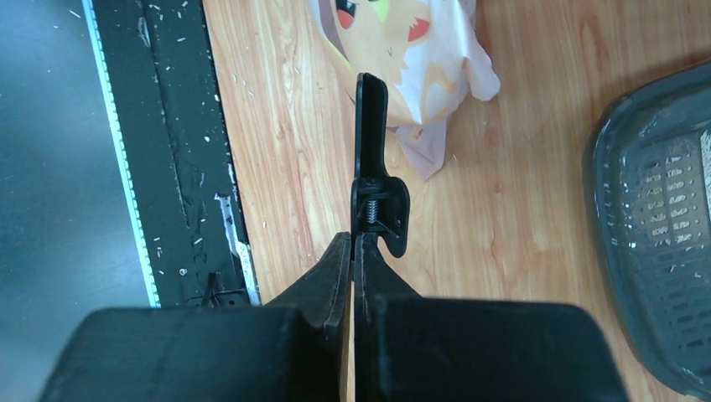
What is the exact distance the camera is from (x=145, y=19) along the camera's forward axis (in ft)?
1.230

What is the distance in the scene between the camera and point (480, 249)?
357 mm

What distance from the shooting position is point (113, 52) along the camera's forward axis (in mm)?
382

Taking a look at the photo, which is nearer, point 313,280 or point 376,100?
point 313,280

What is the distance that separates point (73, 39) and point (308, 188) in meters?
0.304

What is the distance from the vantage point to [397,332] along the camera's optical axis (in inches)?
1.29

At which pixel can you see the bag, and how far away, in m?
(403, 41), 0.222 m

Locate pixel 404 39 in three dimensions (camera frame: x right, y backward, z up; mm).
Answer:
(33, -222, 99)

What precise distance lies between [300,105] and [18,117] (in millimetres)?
329

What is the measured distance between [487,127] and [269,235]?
0.811 ft

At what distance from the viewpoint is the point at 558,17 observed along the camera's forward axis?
0.326 metres

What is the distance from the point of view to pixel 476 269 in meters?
0.360

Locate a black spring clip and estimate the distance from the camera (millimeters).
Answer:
(373, 150), 143 millimeters

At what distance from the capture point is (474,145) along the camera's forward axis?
1.141 ft

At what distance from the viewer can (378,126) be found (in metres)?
0.140

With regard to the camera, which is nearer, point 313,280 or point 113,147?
point 313,280

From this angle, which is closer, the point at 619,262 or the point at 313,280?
the point at 313,280

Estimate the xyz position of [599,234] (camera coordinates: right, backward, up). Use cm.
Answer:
(19.6, -28.2, -2.8)

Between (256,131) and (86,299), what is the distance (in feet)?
0.947
